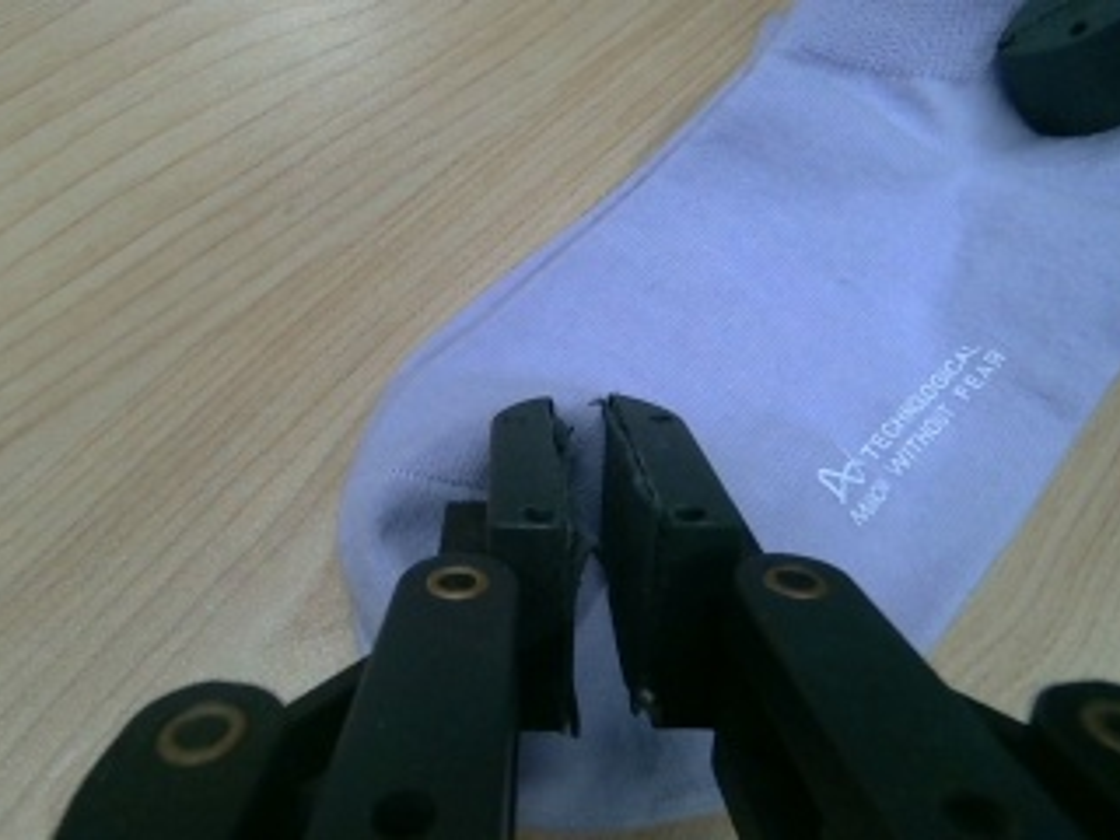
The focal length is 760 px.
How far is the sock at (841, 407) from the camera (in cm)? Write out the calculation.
Physical span ≈ 8.2 cm
Edge pixels: (634, 179), (986, 568)
Span in the image = √((986 − 634)² + (568 − 179)²) = 525 px
Distance from the camera = focal length × physical span ÷ span in the image = 760 × 8.2 ÷ 525 = 11.9 cm
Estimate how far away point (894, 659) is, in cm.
5.9
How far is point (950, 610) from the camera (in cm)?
10.0
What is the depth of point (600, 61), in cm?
16.0
